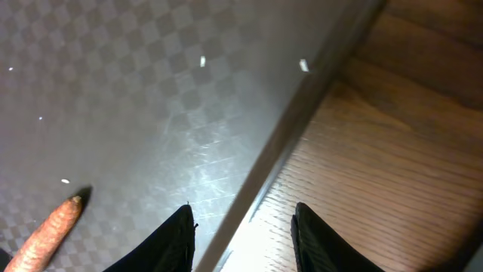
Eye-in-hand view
The side-to-side move that centers the gripper on the carrot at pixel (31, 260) is 7 inches to the left.
